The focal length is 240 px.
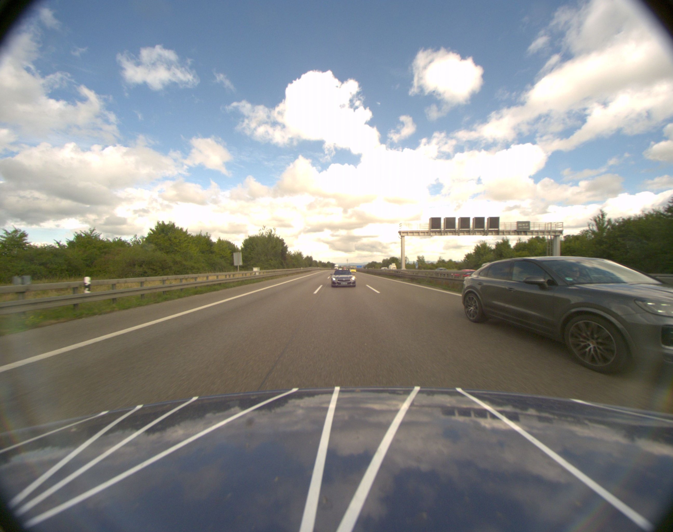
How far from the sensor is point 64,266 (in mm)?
24825

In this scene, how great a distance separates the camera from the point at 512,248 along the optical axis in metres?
47.5

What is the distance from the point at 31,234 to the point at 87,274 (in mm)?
5681

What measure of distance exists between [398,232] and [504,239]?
32.8m

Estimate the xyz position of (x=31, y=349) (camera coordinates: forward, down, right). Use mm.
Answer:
(5113, 1738, -6636)

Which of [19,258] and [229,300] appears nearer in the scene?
[229,300]

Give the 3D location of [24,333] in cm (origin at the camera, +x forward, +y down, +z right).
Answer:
(618, 170, -820)

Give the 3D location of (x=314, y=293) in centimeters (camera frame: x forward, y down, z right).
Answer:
(1448, 153, -145)

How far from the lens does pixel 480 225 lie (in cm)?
3052

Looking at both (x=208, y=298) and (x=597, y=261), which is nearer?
(x=208, y=298)

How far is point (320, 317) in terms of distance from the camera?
25.9 ft

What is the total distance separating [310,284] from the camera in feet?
70.2

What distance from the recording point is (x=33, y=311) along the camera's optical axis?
660 centimetres

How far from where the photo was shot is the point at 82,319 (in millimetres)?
7669

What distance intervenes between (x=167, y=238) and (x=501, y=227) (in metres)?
41.2

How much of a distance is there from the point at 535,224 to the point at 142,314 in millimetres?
40179

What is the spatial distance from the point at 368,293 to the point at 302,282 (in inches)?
424

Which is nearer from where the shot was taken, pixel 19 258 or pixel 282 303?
pixel 282 303

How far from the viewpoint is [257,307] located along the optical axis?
977 cm

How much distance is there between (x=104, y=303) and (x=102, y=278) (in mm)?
19300

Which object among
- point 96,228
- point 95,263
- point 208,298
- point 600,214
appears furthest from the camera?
point 96,228

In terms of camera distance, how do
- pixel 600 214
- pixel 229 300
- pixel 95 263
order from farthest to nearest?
pixel 600 214
pixel 95 263
pixel 229 300

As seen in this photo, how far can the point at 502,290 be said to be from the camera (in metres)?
5.54
